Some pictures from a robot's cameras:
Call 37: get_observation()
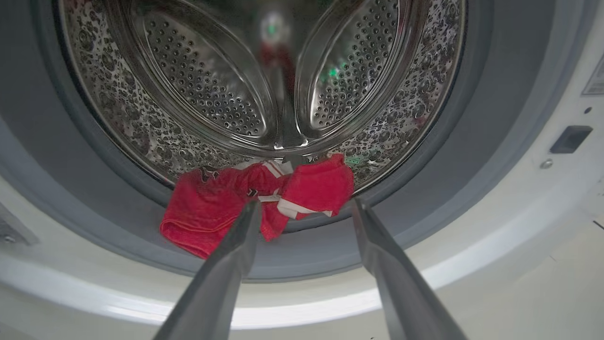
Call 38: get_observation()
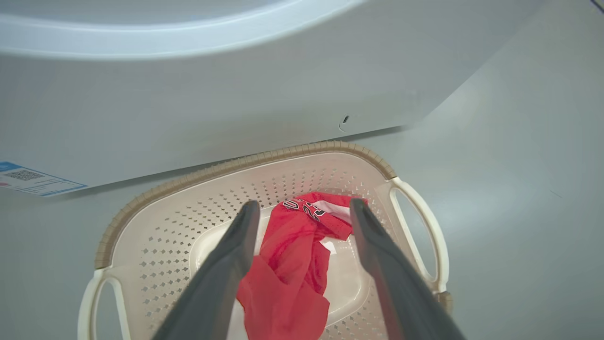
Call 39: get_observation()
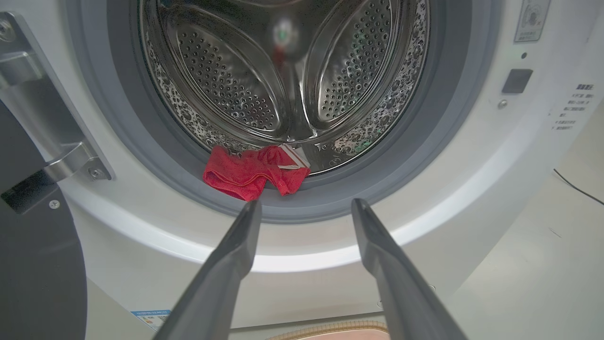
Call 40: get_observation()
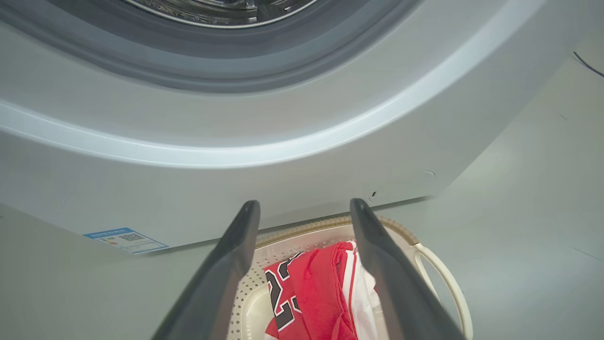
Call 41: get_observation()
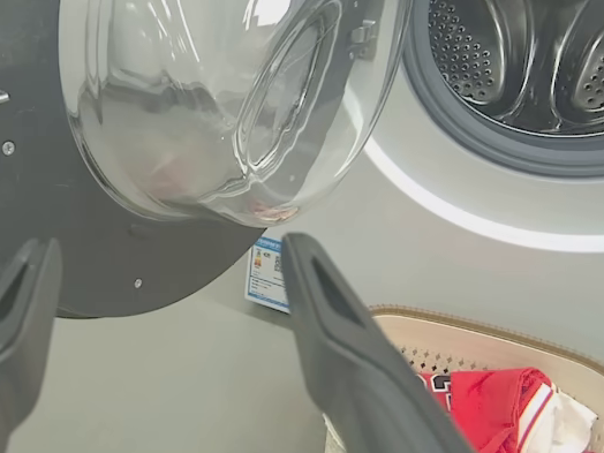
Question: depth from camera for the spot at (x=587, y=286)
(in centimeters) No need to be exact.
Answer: About 72 cm

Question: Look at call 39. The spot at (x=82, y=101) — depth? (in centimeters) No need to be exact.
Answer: About 19 cm

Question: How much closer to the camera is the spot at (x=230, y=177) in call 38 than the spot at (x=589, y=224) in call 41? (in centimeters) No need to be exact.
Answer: 45 cm

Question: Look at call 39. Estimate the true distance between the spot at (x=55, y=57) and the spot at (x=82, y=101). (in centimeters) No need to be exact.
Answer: About 4 cm

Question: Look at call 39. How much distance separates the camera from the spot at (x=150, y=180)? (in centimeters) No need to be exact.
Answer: About 24 cm

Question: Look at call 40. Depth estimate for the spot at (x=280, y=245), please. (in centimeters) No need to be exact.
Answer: About 30 cm

